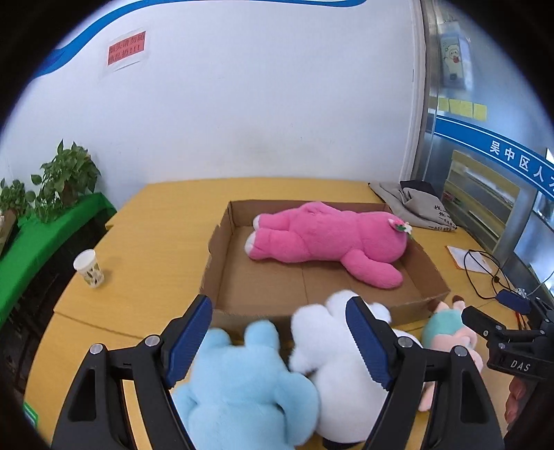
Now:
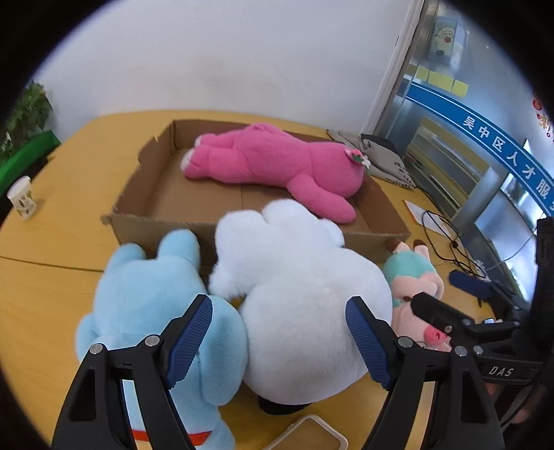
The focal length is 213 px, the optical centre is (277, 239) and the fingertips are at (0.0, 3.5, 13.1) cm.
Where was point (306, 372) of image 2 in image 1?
[363, 421]
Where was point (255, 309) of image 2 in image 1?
[325, 379]
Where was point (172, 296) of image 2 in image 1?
[265, 376]
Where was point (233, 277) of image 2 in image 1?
[308, 359]
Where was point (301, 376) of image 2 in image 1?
[357, 422]
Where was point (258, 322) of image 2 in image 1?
[327, 389]
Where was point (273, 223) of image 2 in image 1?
[336, 315]
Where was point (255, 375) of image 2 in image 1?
[324, 425]
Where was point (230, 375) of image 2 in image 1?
[305, 425]
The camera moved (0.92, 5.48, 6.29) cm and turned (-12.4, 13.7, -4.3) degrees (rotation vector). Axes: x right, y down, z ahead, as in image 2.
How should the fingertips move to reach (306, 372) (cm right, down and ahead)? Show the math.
Match in image 1: (363, 421)
Lens distortion: too large to triangulate
Depth by eye ≈ 11.8 cm
Right of the camera ≈ 1.9 cm
Down from the camera ≈ 8.7 cm
Offset = (right, down, depth) − fingertips = (1.9, 8.7, 11.8) − (0.0, 3.5, 13.1) = (1.9, 5.2, -1.3) cm
Between the fingers? no
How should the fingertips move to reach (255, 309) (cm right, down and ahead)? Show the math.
Match in image 1: (325, 379)
Lens distortion: too large to triangulate
Depth by eye ≈ 14.3 cm
Right of the camera ≈ -1.6 cm
Down from the camera ≈ 4.9 cm
Offset = (right, down, depth) − fingertips = (-1.6, 4.9, 14.3) − (0.0, 3.5, 13.1) = (-1.6, 1.4, 1.2) cm
Between the fingers? maybe
